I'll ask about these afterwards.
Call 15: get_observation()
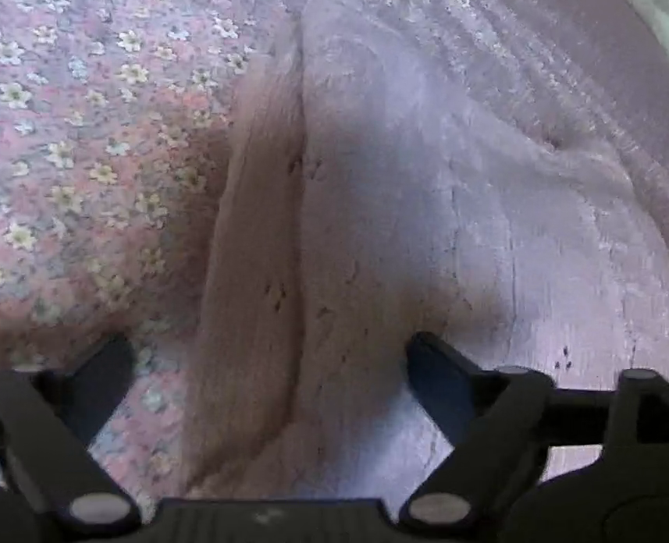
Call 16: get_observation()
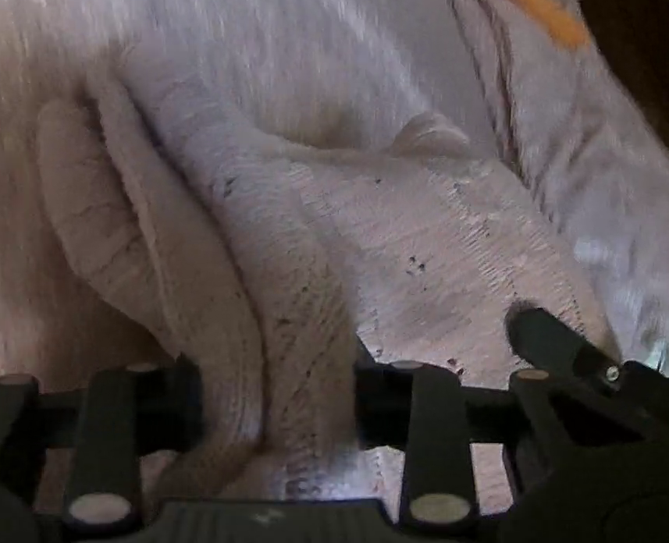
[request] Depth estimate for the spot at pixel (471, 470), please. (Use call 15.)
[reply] about 0.074 m
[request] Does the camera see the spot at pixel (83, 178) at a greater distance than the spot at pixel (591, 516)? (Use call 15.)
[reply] yes
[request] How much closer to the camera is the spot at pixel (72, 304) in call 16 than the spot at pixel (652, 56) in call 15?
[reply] 0.582 m
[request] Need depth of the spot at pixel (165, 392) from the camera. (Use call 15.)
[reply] about 0.154 m
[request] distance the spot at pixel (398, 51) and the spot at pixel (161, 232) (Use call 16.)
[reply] about 0.521 m
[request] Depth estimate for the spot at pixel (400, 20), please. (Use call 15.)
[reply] about 0.332 m
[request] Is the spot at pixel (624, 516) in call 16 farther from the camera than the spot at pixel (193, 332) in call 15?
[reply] no
